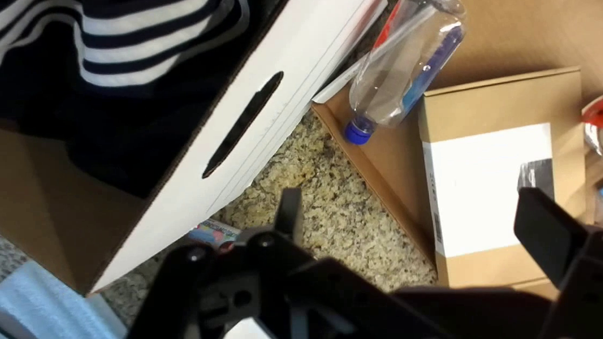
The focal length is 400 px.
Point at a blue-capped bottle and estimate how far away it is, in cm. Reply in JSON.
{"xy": [388, 86], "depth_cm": 38.8}
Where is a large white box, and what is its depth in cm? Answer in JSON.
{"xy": [314, 41], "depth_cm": 29.6}
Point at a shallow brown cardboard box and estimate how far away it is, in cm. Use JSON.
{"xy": [562, 19], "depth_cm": 41.3}
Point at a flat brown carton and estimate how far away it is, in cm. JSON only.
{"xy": [492, 102], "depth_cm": 40.0}
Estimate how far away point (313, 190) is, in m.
0.509
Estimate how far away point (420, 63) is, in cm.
37.1
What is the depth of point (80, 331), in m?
0.463
